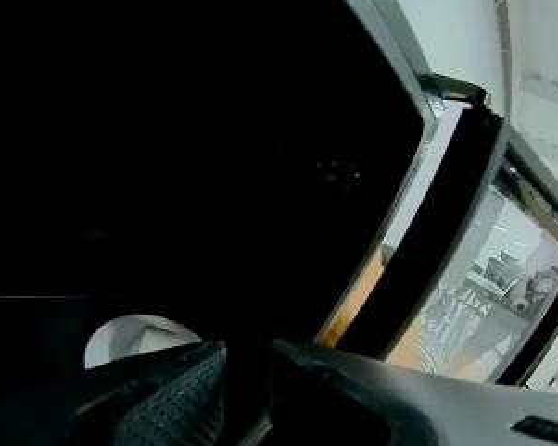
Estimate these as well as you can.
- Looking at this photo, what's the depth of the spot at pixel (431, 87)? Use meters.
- Depth: 0.204 meters.
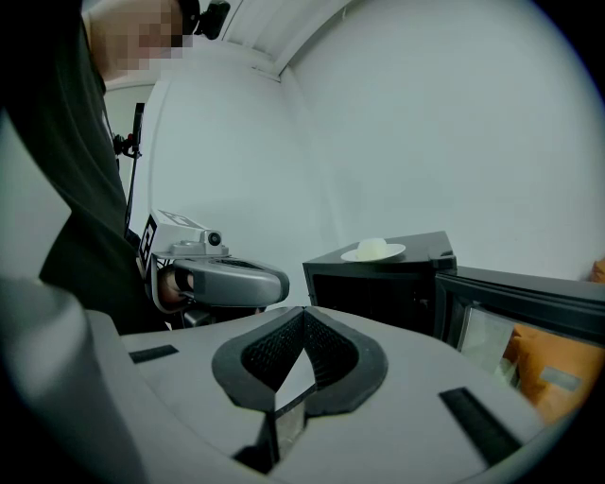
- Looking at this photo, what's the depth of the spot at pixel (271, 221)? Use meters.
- Depth: 0.784 meters.
